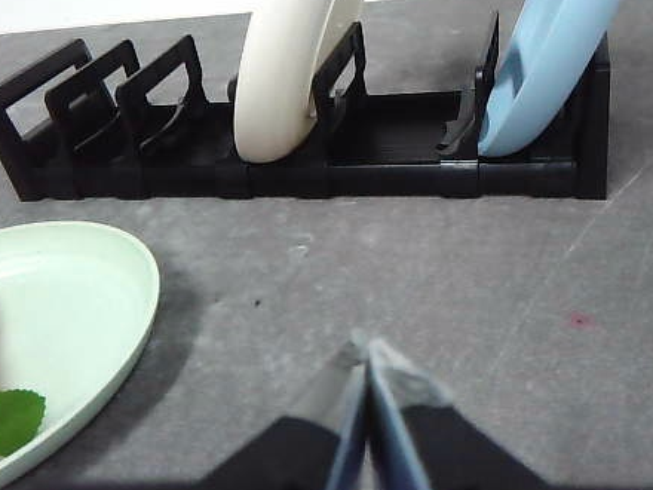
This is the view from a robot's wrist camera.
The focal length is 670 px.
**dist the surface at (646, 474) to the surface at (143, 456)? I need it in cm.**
Approximately 19.4 cm.

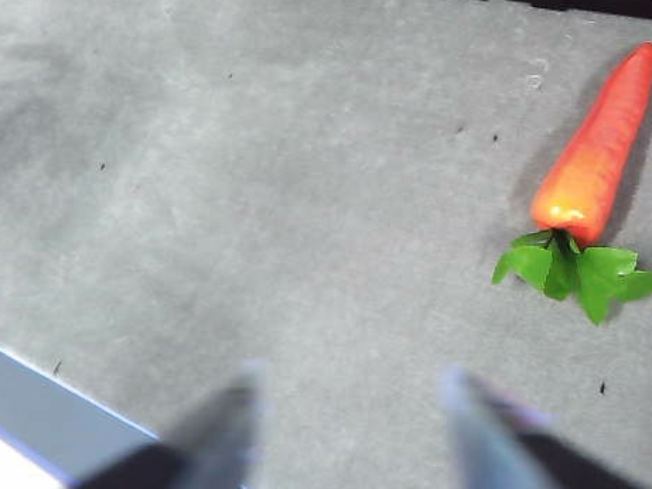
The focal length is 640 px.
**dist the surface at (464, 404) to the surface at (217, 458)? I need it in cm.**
Approximately 4.4 cm.

